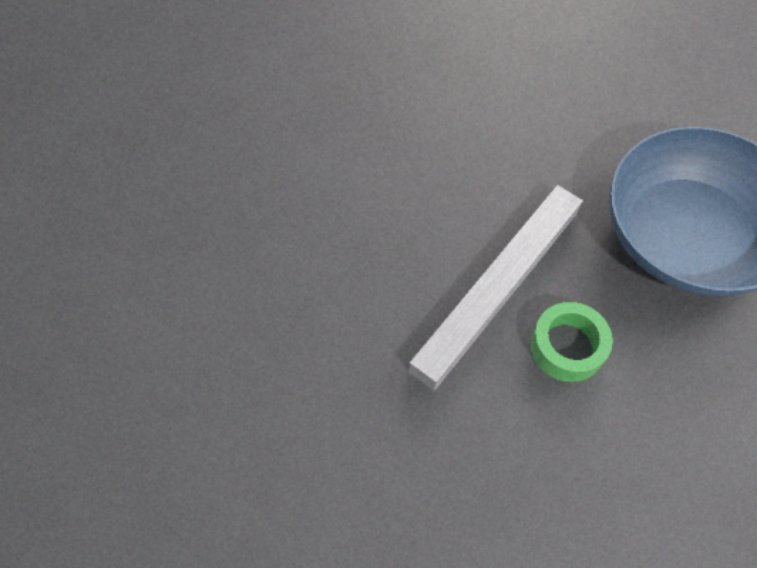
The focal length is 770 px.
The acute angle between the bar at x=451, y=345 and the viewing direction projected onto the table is 38°.
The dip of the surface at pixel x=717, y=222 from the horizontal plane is 0°.
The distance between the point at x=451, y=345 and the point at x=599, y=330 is 0.093 metres.
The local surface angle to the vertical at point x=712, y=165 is 43°.
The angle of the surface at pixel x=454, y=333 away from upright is 90°.
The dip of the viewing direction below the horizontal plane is 64°.
